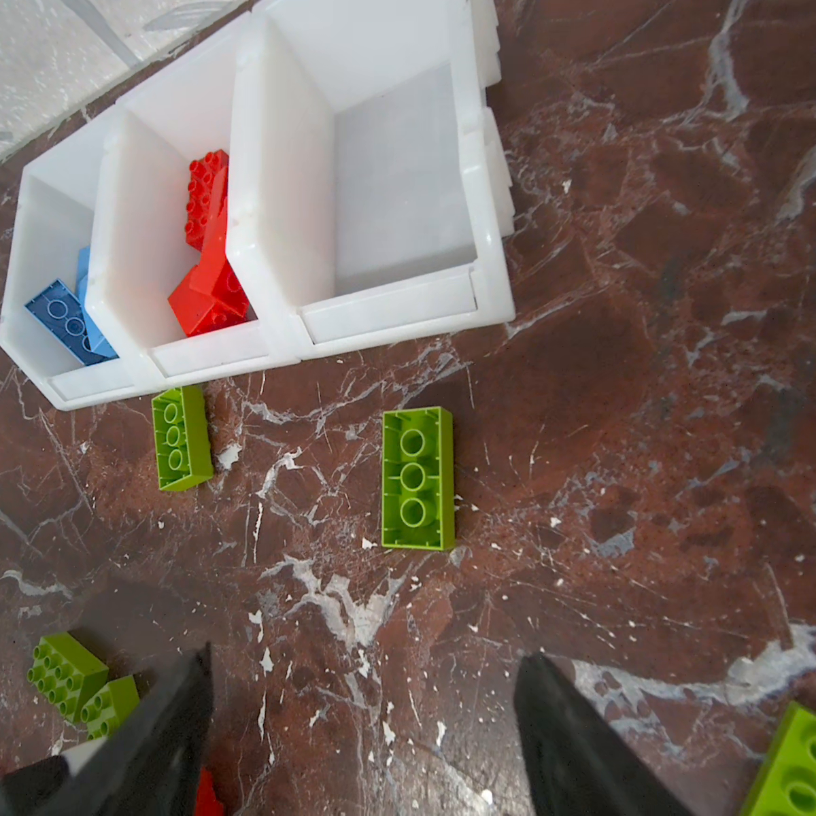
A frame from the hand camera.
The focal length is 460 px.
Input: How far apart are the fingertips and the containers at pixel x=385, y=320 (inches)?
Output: 6.6 in
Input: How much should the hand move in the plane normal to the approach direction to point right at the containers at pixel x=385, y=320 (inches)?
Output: right 0.7 in, up 0.8 in
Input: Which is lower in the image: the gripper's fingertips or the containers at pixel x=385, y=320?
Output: the gripper's fingertips
